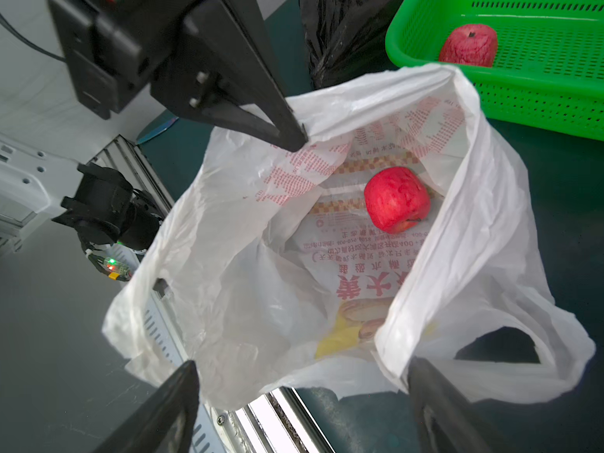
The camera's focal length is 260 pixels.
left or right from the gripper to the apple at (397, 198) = Right.
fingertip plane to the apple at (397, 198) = 19.9 centimeters.
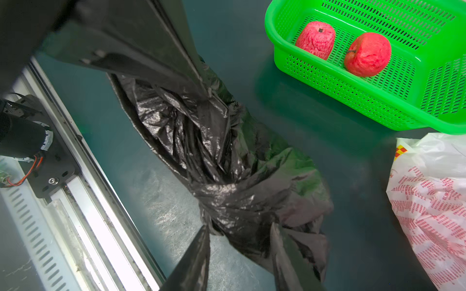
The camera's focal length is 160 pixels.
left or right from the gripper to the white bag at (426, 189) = Right.
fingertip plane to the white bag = 13.4 centimeters.
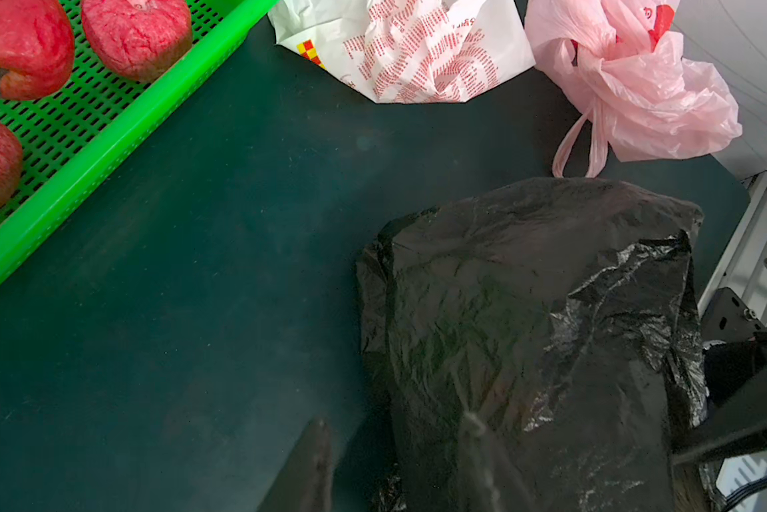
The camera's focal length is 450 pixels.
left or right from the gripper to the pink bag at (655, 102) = Right.
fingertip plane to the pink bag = 29.8 centimeters.
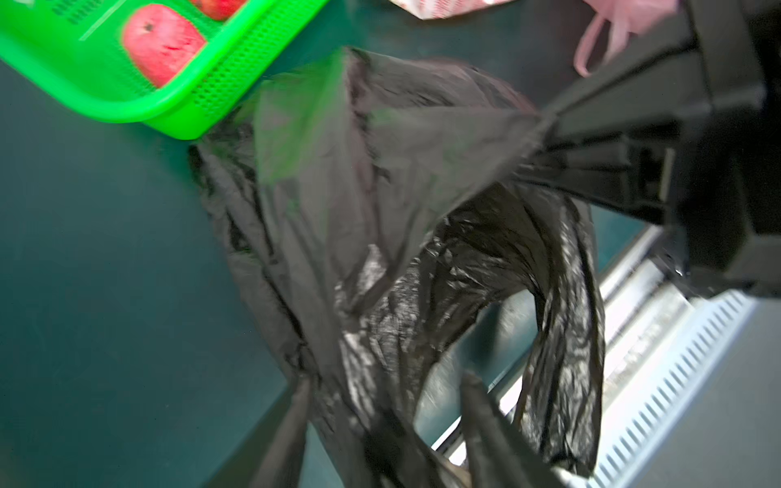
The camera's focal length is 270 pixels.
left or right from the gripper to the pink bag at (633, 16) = Right.
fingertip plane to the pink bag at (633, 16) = 31.6 centimeters.
